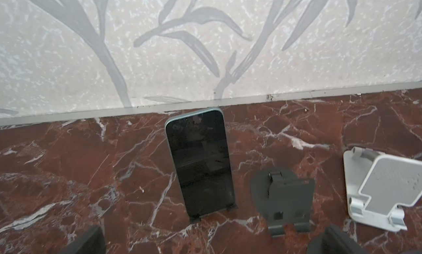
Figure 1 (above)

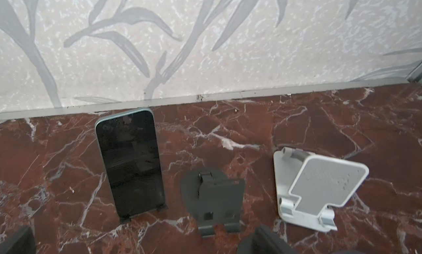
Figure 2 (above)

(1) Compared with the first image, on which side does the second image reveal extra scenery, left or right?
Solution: right
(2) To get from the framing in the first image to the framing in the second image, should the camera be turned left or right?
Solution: right
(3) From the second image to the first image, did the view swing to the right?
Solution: no
